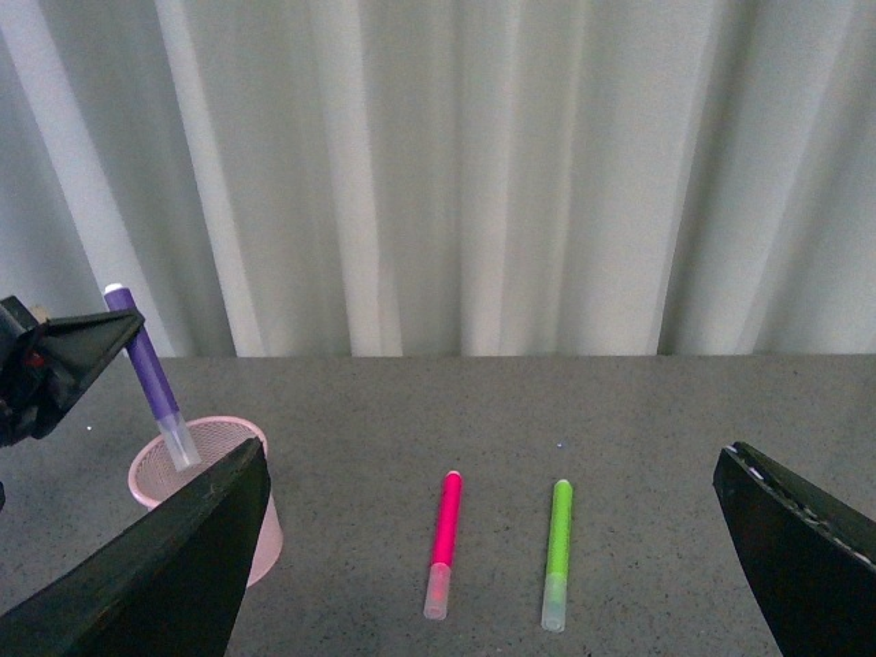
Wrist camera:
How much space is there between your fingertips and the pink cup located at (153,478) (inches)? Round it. about 14 inches
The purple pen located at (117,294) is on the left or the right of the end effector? left
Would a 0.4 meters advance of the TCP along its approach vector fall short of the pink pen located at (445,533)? no
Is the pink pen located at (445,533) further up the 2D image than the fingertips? no
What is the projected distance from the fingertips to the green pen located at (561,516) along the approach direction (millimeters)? about 228 millimeters
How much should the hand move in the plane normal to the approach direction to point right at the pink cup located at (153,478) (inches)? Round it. left by 8 inches, then down by 8 inches
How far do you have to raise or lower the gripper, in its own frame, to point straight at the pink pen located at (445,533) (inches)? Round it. down by 11 inches
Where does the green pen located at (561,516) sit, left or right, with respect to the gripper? right
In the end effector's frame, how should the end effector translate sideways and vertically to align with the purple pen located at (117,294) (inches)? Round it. left by 8 inches, then down by 3 inches
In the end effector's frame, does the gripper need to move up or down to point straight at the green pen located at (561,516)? down
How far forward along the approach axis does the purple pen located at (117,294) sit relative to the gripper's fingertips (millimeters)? about 219 millimeters
